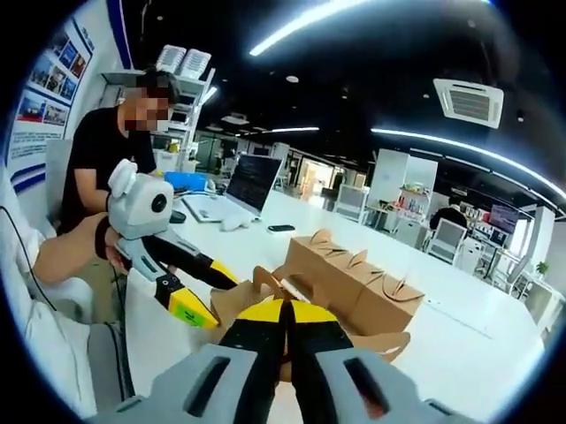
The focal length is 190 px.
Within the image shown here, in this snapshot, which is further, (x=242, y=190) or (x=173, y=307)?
(x=242, y=190)

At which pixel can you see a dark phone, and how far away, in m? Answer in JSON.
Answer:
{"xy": [282, 227], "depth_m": 0.685}

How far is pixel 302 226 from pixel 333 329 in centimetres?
72.1

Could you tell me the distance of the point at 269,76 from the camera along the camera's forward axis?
105.85 inches

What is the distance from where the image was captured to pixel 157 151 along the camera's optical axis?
1616 millimetres

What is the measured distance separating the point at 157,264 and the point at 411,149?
219.11 inches

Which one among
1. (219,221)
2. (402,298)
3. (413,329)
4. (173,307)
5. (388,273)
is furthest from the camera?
(219,221)

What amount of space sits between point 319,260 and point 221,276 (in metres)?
0.191

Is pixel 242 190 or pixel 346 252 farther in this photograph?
pixel 242 190

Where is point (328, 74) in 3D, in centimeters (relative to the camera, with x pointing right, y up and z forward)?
(65.6, 215.8, 226.3)

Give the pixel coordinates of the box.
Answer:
(237, 303)

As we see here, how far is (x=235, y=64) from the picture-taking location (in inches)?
93.79

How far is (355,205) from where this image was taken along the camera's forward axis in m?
2.664

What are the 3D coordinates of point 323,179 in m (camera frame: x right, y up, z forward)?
(1.080, 0.977, 5.341)

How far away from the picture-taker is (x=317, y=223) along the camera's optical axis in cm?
92.3

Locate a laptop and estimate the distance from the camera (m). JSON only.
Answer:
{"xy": [252, 181], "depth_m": 0.799}

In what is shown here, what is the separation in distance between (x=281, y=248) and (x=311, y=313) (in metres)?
0.442

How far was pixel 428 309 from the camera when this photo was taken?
0.313 m

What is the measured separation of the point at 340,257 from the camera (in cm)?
34.6

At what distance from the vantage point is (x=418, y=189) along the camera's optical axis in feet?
9.963
